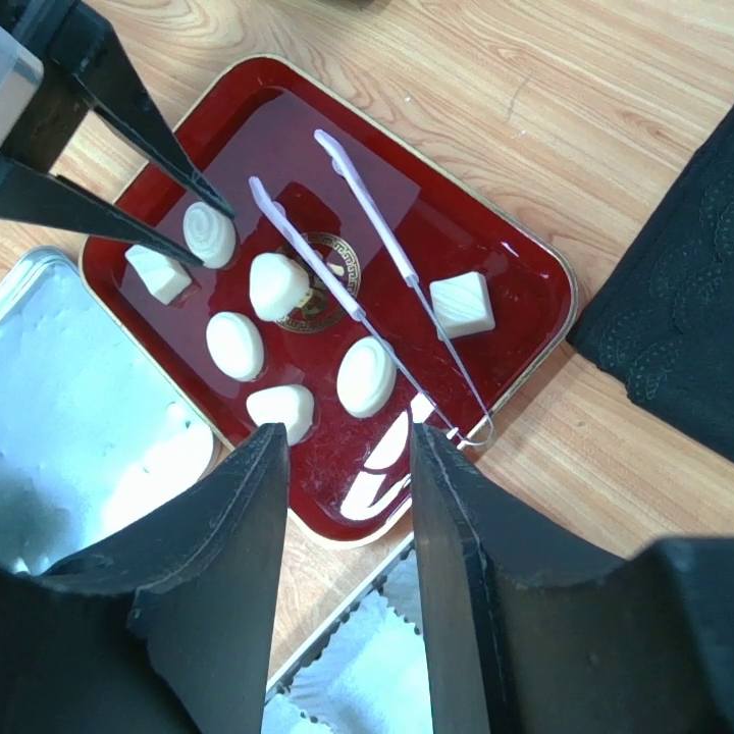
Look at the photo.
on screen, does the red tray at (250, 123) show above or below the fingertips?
Above
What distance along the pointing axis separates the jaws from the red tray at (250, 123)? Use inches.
10.3 in
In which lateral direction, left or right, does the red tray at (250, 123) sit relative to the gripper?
Left
